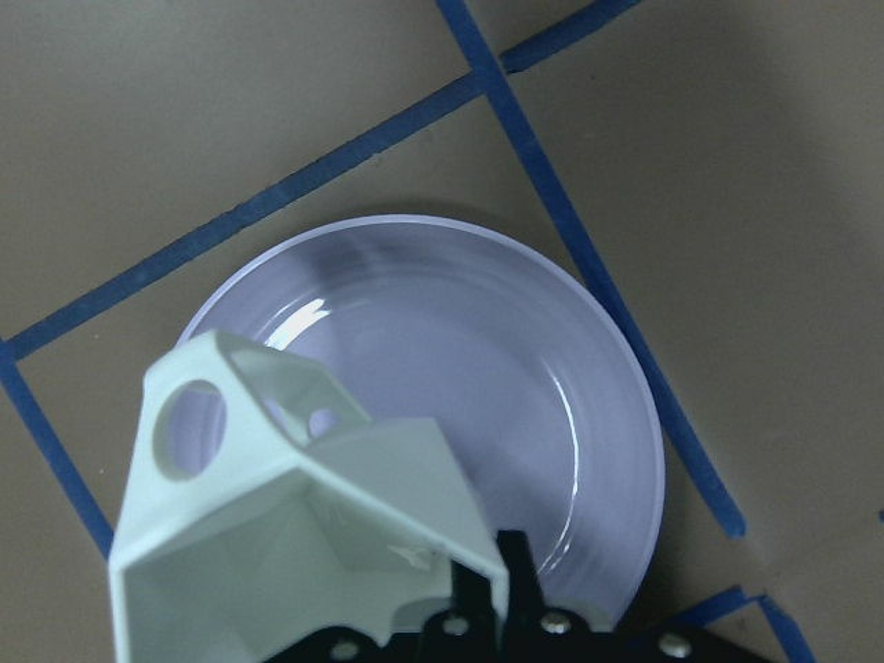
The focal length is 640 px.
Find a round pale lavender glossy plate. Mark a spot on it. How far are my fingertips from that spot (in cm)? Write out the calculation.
Where the fingertips would meet: at (495, 563), depth ≈ 16.0 cm
Round pale lavender glossy plate: at (444, 321), depth ≈ 25.9 cm
Forward = object depth - fingertip depth = 25.9 - 16.0 = 9.9 cm
Right of the fingertips ≈ -1.3 cm
Down from the fingertips ≈ -6.2 cm
Straight-line distance = √(forward² + right² + down²) = √(9.9² + (-1.3)² + (-6.2)²) = 11.8 cm
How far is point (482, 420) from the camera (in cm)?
26.2
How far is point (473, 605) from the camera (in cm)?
12.1
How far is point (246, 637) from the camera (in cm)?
16.3
